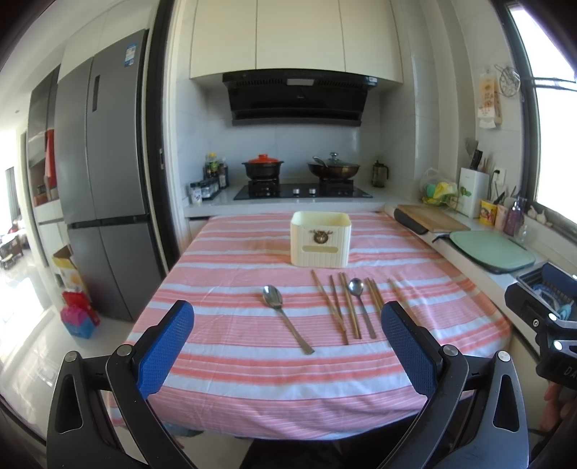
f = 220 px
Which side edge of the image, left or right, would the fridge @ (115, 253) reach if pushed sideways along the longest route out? right
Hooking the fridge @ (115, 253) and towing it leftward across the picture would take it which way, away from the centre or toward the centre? away from the centre
